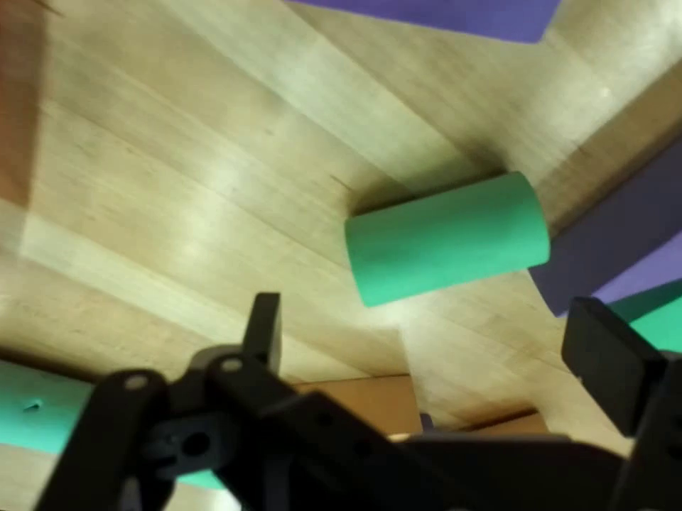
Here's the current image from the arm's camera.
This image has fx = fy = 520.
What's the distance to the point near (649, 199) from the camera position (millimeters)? about 211mm
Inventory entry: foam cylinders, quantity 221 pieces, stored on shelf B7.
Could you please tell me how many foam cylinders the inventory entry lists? The entry lists 221 pieces.
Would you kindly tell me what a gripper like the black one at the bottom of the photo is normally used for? It is normally used for grasping and holding objects.
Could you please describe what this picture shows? Green cylinders and purple and orange-brown blocks lie on a light wooden surface, with black mechanical parts along the bottom edge.
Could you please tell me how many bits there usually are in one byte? Eight bits.
